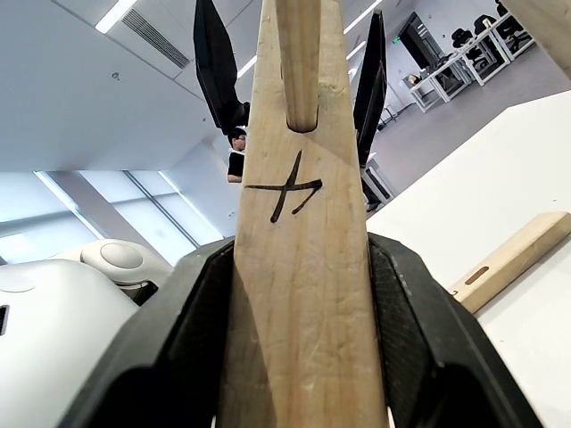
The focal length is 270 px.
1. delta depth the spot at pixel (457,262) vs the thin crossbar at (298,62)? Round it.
12 inches
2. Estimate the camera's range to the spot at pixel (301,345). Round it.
3 inches
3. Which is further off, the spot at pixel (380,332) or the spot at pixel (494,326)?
the spot at pixel (494,326)
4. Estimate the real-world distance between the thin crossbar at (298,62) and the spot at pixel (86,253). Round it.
11 inches
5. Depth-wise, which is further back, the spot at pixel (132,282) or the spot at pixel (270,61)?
the spot at pixel (132,282)
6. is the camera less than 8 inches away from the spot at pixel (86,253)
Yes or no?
no
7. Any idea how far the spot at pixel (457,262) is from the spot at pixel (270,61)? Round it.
15 inches
